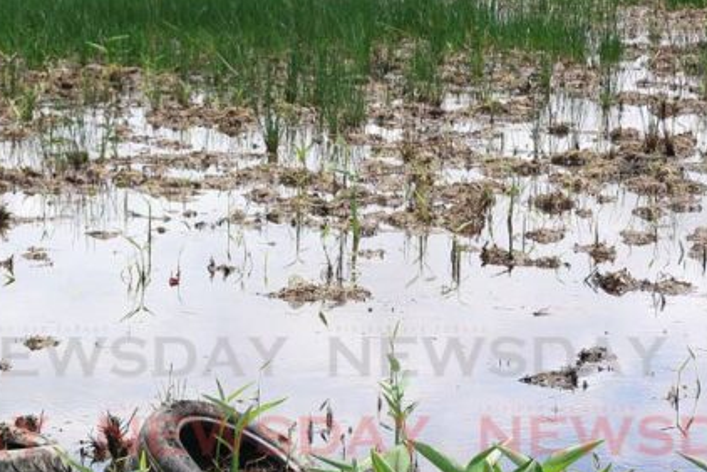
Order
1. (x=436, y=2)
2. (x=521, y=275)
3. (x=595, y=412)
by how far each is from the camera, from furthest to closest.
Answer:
1. (x=436, y=2)
2. (x=521, y=275)
3. (x=595, y=412)

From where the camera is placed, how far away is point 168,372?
21.0 ft

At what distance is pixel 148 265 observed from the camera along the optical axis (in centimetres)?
780

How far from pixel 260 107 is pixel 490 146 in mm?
1597

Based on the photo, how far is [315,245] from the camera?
26.9 ft

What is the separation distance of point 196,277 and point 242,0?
6424 millimetres

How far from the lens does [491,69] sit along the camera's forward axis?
12.6m

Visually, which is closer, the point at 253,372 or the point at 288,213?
the point at 253,372

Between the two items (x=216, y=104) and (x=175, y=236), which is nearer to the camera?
(x=175, y=236)

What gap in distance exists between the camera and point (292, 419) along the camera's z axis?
5901mm

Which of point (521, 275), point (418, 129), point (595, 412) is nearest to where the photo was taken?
point (595, 412)

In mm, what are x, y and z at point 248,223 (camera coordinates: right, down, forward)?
(-512, -62, 8573)

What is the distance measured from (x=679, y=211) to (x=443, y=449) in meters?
3.68

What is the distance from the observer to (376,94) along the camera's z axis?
11.6 m

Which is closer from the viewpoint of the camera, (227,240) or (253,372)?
(253,372)

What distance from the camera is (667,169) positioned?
9.71 metres

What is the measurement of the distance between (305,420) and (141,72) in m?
6.62

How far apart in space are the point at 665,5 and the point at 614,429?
10.6 metres

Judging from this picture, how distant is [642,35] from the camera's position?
14570mm

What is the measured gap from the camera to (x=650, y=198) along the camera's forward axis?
9216 mm

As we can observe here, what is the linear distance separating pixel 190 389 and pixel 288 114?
4.77m

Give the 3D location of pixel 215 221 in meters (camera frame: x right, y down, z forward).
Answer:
(-0.68, -0.07, 8.61)

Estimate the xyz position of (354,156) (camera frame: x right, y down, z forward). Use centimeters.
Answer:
(0, -45, 997)
